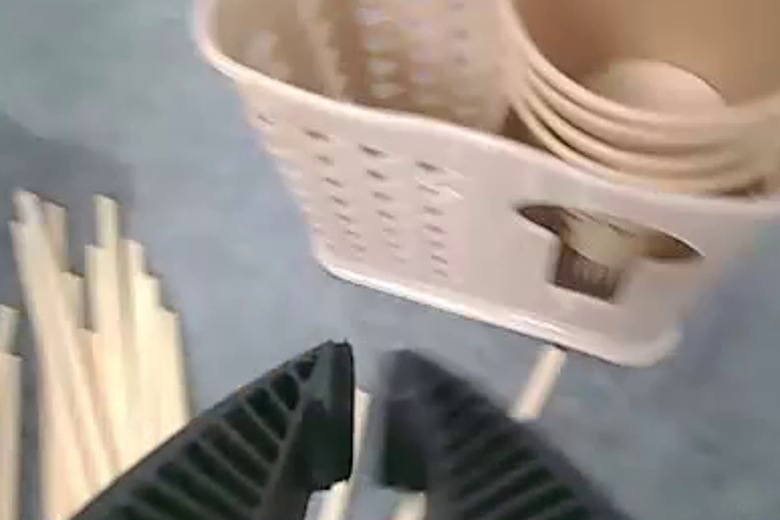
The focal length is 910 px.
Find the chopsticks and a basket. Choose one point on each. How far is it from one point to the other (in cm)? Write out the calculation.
Chopsticks: pixel (77, 345), depth: about 34.4 cm
Basket: pixel (379, 123), depth: about 20.5 cm
Offset across the image: about 13.8 cm
Depth offset = 34.4 - 20.5 = 13.9 cm
Distance = sqrt(offset across the image^2 + depth offset^2) = sqrt(13.8^2 + 13.9^2) = 19.6 cm
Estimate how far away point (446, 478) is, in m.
0.10
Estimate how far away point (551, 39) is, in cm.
23.0
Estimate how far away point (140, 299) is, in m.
0.35
